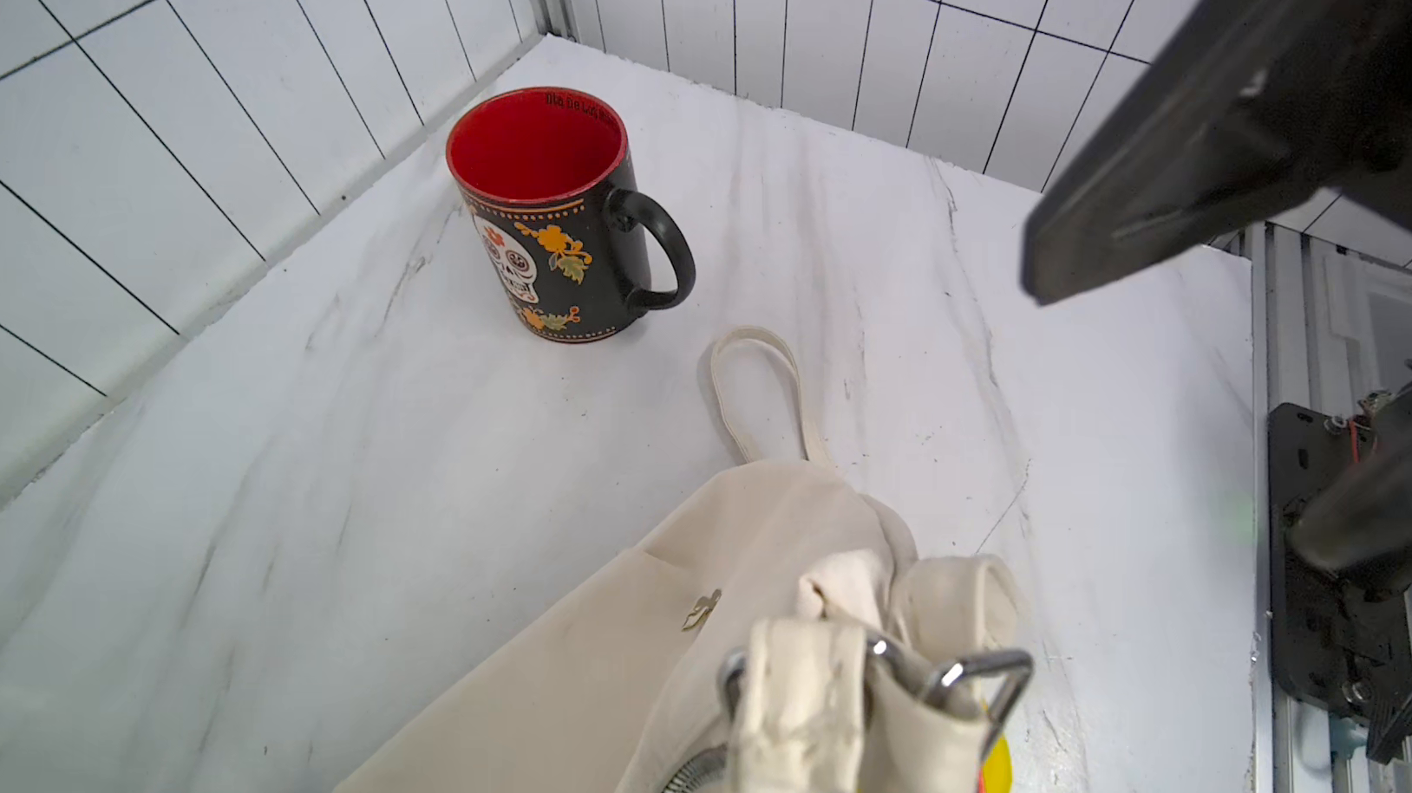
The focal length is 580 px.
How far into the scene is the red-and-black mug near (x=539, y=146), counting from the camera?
37.3 cm

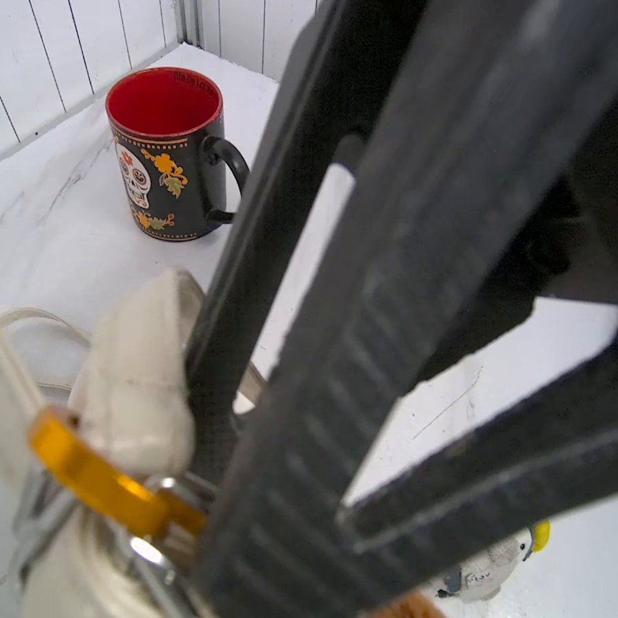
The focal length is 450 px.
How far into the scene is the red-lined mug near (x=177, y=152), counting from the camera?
37.7 cm

